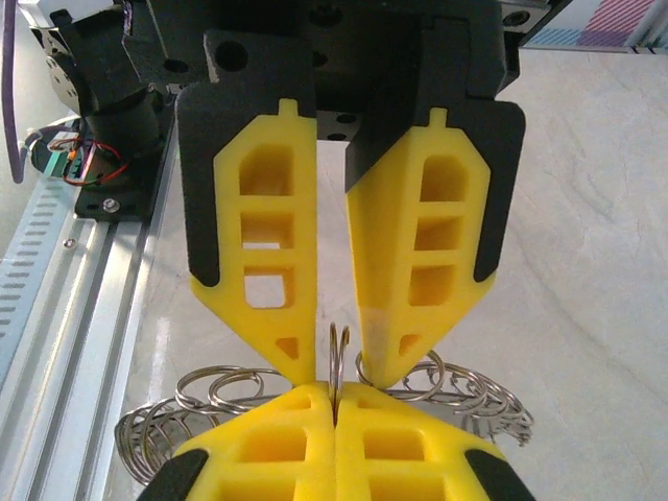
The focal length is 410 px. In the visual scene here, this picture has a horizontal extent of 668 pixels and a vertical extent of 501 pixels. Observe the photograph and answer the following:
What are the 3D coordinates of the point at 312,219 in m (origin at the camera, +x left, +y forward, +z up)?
(0.003, 0.084, 0.007)

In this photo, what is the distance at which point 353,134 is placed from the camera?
0.132 m

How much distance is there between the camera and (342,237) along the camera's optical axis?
1.296 ft

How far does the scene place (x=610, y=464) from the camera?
300 millimetres

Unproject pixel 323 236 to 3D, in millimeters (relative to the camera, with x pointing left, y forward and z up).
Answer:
(6, 394, 15)

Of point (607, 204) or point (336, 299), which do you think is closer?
point (336, 299)

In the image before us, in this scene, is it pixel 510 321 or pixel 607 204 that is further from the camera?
pixel 607 204

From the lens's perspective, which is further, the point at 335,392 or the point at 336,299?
the point at 336,299

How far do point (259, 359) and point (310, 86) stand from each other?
27.6 cm

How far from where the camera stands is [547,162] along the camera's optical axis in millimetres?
475

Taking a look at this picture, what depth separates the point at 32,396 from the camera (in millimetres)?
297

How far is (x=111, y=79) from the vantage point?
0.332 metres

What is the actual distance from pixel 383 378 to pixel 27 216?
0.416 m

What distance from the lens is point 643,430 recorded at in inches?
12.44

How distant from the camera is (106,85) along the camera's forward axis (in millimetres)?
331

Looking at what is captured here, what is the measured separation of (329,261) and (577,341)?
0.748ft

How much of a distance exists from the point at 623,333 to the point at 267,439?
399mm
